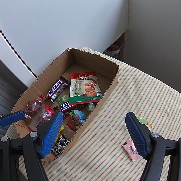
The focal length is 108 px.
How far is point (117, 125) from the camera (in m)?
0.226
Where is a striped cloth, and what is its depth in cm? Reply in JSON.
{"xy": [154, 96], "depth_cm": 24.3}
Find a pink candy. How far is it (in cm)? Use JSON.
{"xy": [130, 150], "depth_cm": 18.7}
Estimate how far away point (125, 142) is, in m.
0.202
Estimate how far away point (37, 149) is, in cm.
6.1
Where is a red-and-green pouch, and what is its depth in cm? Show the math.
Pixel: (84, 87)
Edges: (70, 89), (98, 85)
Span in pixels = √((98 - 70)² + (89 - 85)²) = 28 px
True span ≈ 7.5 cm
Distance from the camera = focal length · true span / span in pixels = 108 · 7.5 / 28 = 28.9 cm
